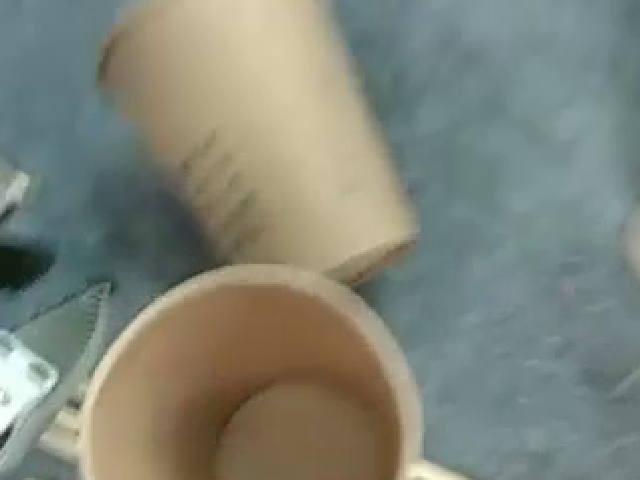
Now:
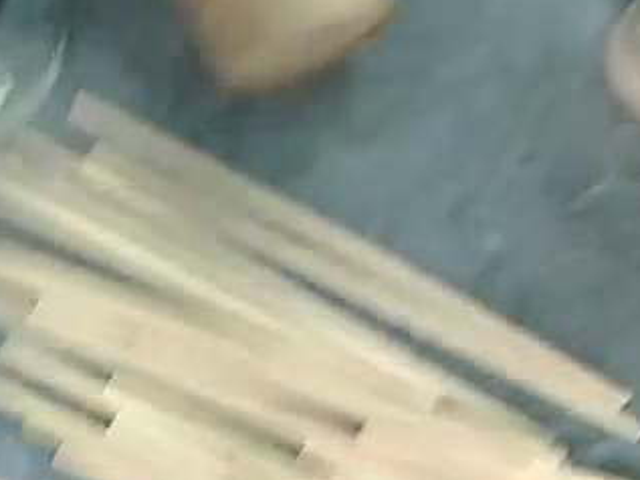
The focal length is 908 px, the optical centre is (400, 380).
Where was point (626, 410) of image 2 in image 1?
out of view
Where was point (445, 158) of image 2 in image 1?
[480, 359]
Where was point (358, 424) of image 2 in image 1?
out of view
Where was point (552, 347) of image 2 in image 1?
out of view
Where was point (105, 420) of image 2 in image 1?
out of view
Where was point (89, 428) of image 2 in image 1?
out of view
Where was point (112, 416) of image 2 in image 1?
out of view
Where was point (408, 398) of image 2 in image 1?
out of view
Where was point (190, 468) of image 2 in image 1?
out of view
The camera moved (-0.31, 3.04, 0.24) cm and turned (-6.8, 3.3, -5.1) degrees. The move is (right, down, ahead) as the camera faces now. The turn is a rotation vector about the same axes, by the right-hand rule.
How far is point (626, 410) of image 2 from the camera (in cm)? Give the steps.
In image 1: out of view, so can't triangulate
Depth by eye ≈ 28.6 cm
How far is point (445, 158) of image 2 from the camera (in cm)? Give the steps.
In image 1: (480, 359)
Lens distortion: small
Without the rotation = (480, 359) rotated by (6.8, -3.3, 5.1) degrees = (434, 256)
Disparity in y = 256 − 158 = 98 px
Pixels from centre = 256 − 380 = -124 px
Depth = (focal length × move down − pixels from centre × move ahead) / disparity = (908 × 3.04 − (-124) × 0.24) / 98 = (2760.32 − (-29.76)) / 98 = 2790.08 / 98 = 28.5 cm
